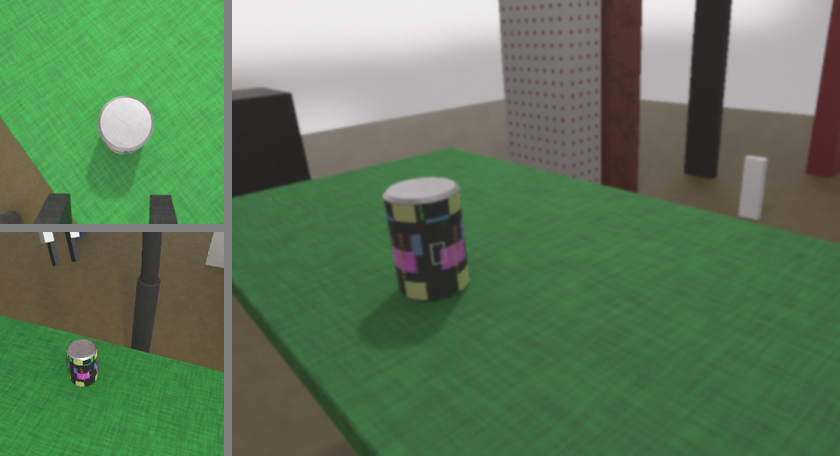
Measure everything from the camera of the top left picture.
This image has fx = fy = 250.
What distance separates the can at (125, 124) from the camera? Maybe 32.0 cm.
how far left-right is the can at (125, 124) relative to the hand Close to 0.2 cm to the right.
